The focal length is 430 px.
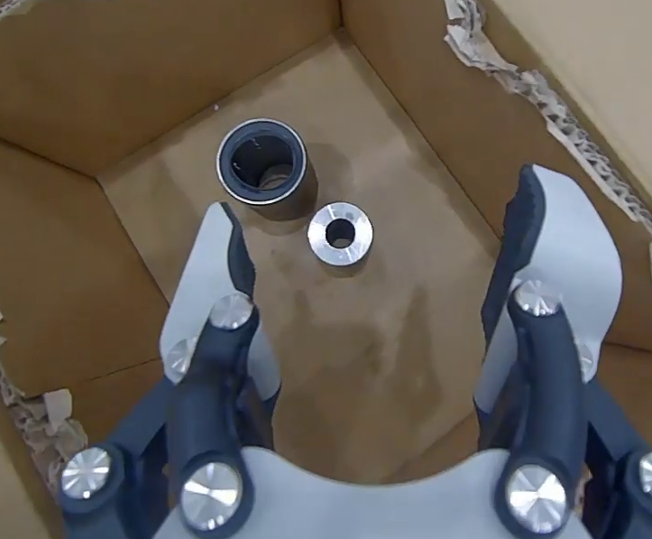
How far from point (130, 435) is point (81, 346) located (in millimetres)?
150

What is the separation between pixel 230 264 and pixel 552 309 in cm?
7.2

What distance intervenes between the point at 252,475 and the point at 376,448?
250 mm

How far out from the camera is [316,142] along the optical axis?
0.31 m

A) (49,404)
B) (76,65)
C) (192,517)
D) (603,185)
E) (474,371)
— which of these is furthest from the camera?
(474,371)

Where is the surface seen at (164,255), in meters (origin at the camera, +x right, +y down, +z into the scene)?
(-0.114, -0.010, 0.321)

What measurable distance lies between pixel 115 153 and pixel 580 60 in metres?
0.30

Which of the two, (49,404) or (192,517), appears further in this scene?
(49,404)

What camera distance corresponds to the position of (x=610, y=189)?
148 millimetres

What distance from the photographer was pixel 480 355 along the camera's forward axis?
29.3 cm

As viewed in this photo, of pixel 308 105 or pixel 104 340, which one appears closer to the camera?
pixel 104 340

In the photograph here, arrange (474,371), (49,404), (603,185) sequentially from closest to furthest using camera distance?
(603,185)
(49,404)
(474,371)

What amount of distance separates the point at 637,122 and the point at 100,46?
0.26 m

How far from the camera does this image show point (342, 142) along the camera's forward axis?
311mm

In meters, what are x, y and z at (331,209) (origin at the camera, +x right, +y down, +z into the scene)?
(0.001, -0.036, 0.260)

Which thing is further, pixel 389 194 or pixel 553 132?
pixel 389 194

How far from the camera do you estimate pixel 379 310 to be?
30.2 centimetres

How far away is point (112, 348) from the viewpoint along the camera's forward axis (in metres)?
0.24

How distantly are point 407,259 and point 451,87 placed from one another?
12.6 cm

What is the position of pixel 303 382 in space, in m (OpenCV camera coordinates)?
(-0.016, 0.074, 0.306)

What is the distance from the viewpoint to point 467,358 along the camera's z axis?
0.963 ft

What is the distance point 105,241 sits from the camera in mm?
291

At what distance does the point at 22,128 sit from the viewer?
246mm
